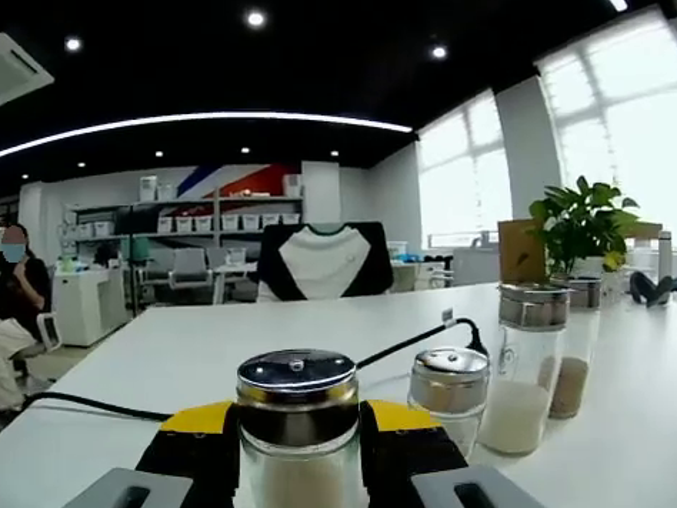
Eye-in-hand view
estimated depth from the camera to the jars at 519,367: 0.16 meters
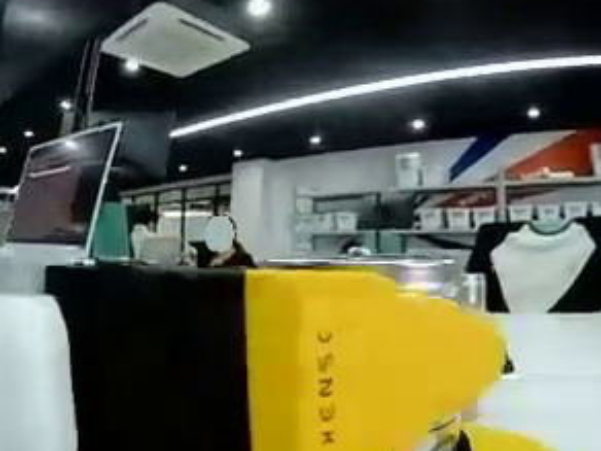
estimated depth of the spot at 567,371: 0.41 meters
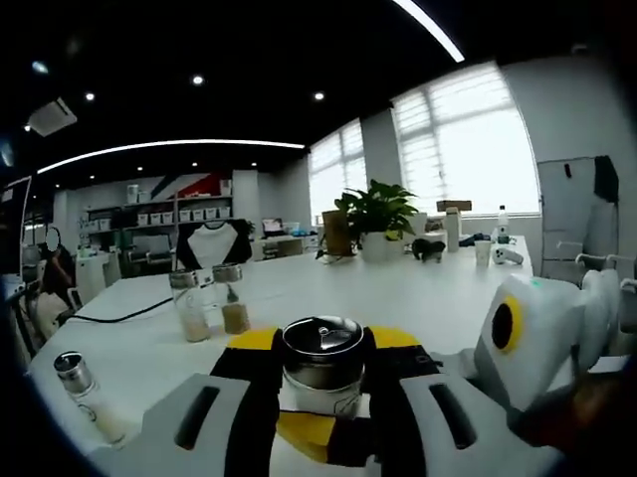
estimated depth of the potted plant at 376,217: 0.90 meters
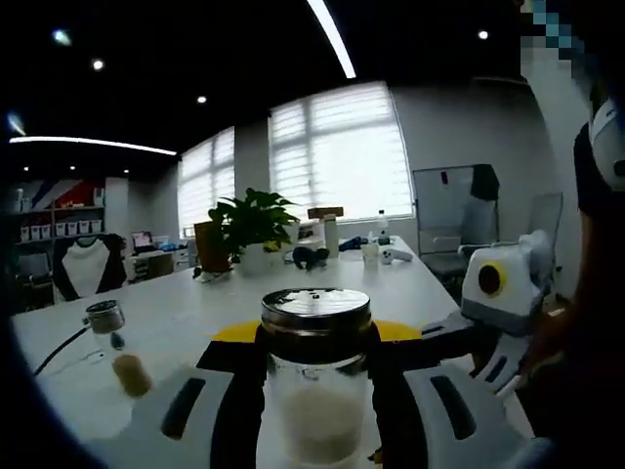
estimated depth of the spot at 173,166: 3.51 meters
